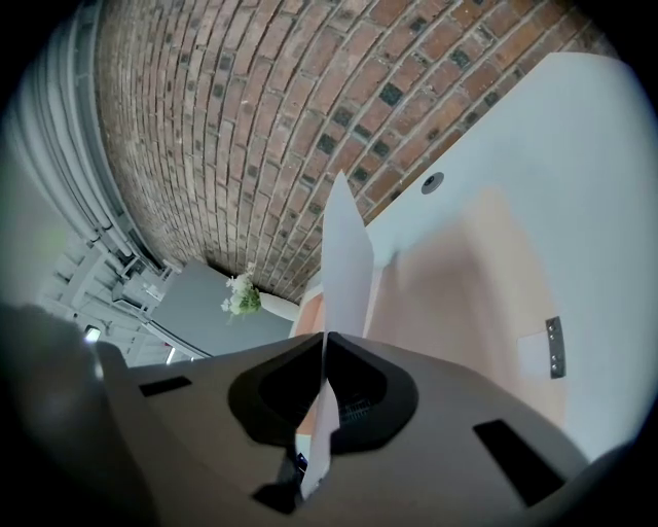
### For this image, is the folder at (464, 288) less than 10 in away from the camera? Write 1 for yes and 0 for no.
1

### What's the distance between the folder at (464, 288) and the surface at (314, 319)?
Around 15.5 in

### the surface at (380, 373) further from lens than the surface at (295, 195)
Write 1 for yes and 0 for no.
0

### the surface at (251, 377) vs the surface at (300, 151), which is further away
The surface at (300, 151)

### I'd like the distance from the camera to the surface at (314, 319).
Around 17.7 in

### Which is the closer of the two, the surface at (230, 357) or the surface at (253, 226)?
The surface at (230, 357)

